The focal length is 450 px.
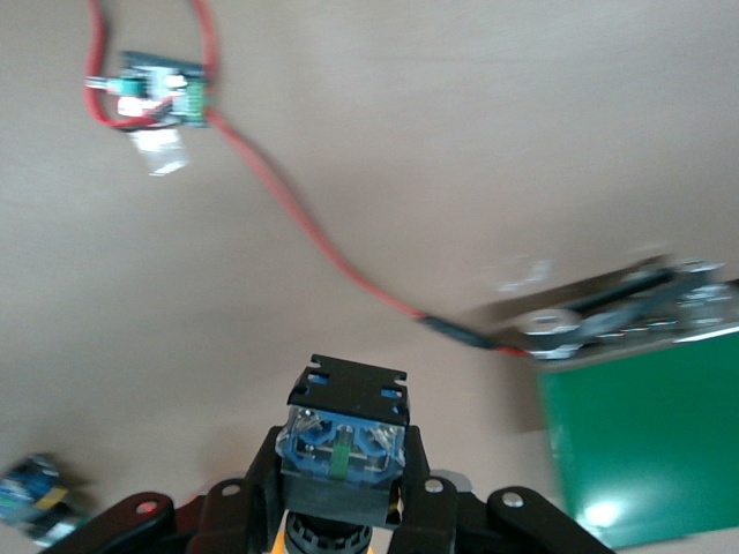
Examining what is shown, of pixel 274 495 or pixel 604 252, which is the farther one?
pixel 604 252

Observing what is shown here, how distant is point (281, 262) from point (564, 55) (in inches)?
8.48

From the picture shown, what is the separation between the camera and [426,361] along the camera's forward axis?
13.00 inches

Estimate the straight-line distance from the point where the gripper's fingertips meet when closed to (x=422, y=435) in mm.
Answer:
204

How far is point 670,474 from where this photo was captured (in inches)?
10.95

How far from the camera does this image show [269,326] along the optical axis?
0.322m

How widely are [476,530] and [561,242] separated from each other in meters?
0.232

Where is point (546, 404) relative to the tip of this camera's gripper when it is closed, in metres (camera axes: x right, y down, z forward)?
(0.115, 0.012, 0.104)

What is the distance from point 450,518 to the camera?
0.101 meters

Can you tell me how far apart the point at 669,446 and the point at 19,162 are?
0.444 meters

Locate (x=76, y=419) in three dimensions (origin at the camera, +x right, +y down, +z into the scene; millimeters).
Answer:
(-236, 110, 353)

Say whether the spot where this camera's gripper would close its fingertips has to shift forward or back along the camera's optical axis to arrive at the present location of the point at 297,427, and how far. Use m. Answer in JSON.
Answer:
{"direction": "back", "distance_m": 0.039}

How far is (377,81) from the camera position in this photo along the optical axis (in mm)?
264

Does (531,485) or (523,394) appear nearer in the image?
(523,394)

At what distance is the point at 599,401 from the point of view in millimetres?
262

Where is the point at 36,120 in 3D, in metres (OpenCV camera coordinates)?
(-0.208, -0.100, 0.274)

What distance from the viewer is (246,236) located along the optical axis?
0.980 ft

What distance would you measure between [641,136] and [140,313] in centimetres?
35.4

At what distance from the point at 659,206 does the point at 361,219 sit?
0.634 feet

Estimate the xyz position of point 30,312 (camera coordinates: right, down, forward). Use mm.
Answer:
(-247, 22, 320)

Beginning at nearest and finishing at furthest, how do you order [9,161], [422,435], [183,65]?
1. [183,65]
2. [9,161]
3. [422,435]

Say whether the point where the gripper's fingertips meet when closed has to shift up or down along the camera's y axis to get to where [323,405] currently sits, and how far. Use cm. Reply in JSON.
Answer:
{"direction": "up", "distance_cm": 2.7}

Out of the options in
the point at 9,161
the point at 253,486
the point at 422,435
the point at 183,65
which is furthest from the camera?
the point at 422,435

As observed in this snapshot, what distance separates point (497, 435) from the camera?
0.352 meters

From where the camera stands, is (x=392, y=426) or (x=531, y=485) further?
(x=531, y=485)

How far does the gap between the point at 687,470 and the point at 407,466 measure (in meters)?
0.246

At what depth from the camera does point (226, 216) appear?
29.4cm
